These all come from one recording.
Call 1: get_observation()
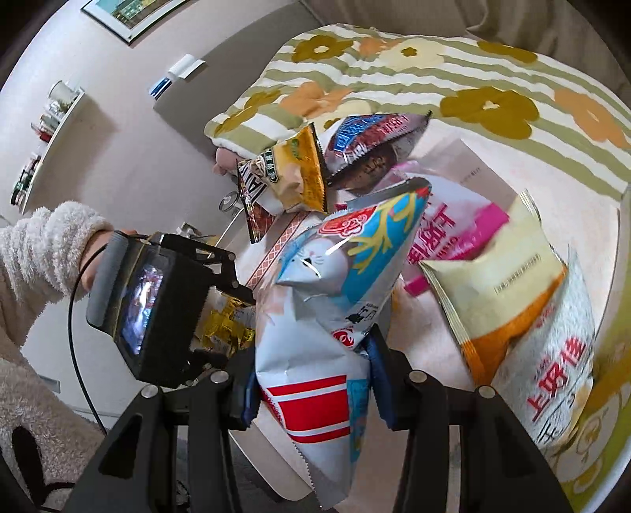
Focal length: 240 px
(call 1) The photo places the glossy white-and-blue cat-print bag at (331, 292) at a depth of 3.1 inches.
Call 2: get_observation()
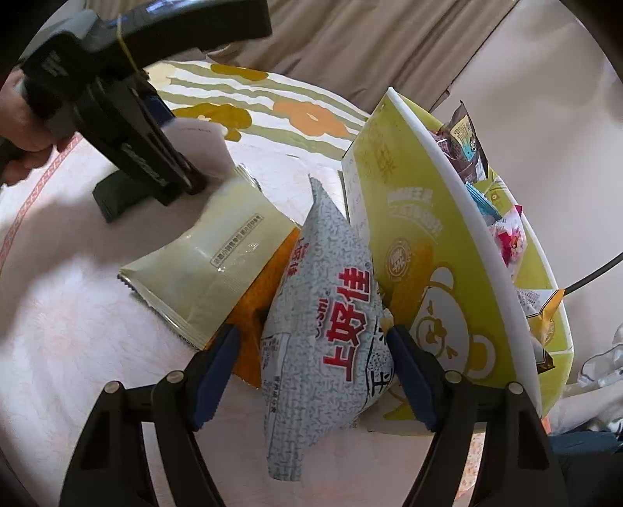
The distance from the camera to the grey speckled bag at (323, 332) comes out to 3.1 inches.
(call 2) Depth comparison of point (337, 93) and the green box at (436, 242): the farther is point (337, 93).
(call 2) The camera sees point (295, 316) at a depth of 3.2 inches.
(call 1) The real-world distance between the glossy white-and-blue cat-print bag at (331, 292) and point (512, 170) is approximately 20.0 inches.
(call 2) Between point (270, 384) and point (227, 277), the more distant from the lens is point (227, 277).
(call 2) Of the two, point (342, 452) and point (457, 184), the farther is point (342, 452).
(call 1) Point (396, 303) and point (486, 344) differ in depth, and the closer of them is point (486, 344).
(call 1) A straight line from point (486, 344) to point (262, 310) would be 5.3 inches long.
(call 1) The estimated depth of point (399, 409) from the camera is 2.5 inches.
